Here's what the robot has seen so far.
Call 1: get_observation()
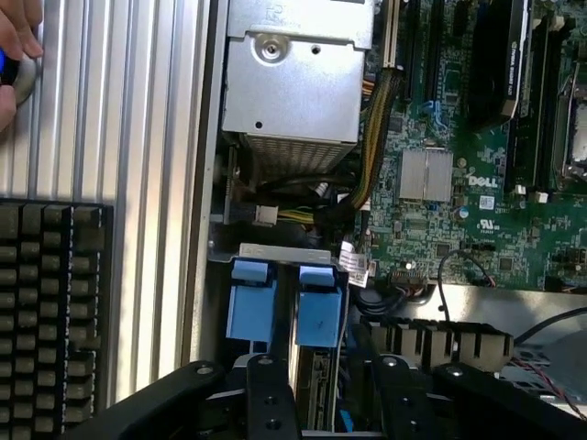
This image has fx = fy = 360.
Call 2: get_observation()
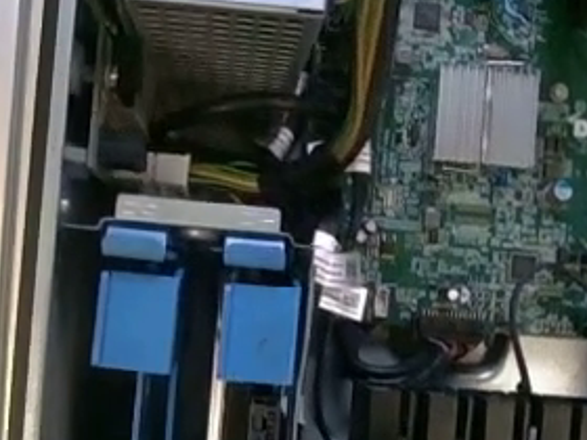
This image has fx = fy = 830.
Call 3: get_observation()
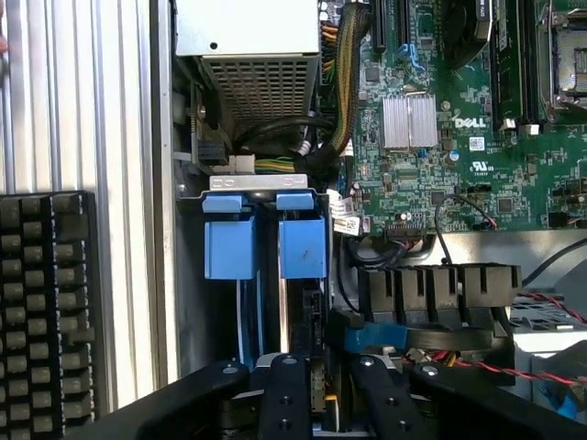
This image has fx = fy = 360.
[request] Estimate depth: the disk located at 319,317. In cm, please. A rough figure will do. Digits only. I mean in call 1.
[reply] 18
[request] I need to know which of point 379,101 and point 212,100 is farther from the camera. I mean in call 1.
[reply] point 379,101
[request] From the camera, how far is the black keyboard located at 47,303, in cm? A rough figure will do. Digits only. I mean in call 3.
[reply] 29
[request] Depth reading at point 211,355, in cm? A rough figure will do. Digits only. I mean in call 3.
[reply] 21
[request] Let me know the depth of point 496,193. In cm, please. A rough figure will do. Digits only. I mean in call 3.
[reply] 31
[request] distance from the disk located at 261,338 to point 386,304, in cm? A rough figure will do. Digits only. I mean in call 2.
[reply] 15
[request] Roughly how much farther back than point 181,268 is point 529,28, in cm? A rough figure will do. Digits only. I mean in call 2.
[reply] 15
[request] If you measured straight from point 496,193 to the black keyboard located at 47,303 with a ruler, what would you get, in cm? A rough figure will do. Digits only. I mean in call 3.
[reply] 38
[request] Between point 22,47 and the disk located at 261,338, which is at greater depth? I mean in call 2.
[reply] point 22,47
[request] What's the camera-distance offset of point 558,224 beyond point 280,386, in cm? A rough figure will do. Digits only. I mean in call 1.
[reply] 23
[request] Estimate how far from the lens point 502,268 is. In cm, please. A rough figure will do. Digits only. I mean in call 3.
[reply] 23
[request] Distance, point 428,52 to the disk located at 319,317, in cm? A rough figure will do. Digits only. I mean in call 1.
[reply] 26
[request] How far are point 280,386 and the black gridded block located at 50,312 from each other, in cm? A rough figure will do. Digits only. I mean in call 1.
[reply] 28
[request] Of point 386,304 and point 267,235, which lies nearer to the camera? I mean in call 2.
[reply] point 267,235
